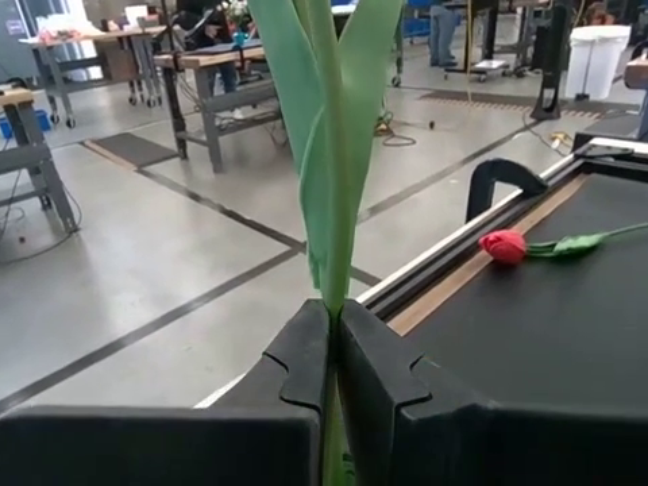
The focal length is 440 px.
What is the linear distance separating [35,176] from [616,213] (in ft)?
10.412

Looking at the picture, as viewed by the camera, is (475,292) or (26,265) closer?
(475,292)

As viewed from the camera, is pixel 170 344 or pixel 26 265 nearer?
pixel 170 344

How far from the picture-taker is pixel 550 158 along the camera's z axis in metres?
3.144

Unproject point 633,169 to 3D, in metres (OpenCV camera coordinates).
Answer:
(0.414, -0.098, 0.612)

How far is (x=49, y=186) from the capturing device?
8.741ft

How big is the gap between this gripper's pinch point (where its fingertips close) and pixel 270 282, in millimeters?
2021

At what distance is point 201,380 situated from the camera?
157.7 cm

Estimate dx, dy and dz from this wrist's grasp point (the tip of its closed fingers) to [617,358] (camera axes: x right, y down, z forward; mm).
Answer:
(218, 67, 232)

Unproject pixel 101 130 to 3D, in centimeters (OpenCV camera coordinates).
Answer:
(-262.5, -133.1, 498.0)

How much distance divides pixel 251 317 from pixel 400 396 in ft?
6.115

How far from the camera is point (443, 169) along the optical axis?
314.7cm

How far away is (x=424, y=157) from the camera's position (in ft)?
11.141

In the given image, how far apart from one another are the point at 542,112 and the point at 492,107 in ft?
1.916

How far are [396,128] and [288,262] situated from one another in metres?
2.323

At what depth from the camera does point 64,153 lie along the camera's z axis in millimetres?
4405

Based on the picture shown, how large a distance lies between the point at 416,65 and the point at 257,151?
307.0cm

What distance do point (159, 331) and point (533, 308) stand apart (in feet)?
5.661

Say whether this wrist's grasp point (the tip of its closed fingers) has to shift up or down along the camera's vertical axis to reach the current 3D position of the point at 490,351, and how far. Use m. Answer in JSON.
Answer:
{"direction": "down", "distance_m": 0.066}

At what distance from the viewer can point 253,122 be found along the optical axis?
3.748 metres

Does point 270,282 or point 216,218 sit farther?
point 216,218

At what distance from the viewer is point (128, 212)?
2973mm

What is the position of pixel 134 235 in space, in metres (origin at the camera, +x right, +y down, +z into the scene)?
(-1.196, -0.046, 2.672)

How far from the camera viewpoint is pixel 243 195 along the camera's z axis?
10.082 feet

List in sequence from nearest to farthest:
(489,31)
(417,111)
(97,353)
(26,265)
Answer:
(97,353), (26,265), (417,111), (489,31)

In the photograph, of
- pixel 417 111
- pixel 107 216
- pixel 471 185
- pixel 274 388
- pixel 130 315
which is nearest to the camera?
pixel 274 388

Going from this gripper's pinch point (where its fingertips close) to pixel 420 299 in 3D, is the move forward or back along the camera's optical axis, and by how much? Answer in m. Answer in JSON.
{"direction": "forward", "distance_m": 0.307}
